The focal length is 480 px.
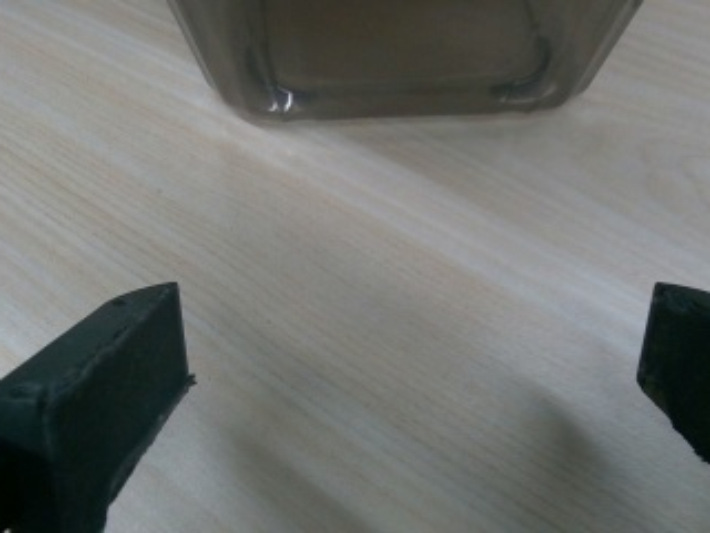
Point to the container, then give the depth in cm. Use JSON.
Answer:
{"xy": [400, 56], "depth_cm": 15.7}

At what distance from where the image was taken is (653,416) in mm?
108

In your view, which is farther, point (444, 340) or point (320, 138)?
point (320, 138)

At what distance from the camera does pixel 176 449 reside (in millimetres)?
108

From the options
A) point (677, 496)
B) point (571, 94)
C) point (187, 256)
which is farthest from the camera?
point (571, 94)

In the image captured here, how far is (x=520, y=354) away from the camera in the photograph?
0.382ft

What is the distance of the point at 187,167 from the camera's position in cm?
14.7

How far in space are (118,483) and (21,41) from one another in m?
0.18

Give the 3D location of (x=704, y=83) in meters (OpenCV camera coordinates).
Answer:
(0.119, -0.062, 0.159)

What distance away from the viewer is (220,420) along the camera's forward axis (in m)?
0.11

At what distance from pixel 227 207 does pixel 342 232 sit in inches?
1.35

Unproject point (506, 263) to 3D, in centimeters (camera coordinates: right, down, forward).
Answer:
(4.1, -0.1, 12.8)

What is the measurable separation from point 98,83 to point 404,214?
0.12 metres

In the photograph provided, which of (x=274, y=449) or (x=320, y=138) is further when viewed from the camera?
(x=320, y=138)

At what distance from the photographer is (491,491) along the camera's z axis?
102 mm

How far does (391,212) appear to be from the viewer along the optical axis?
0.14 meters

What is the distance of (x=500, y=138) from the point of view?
5.88 inches
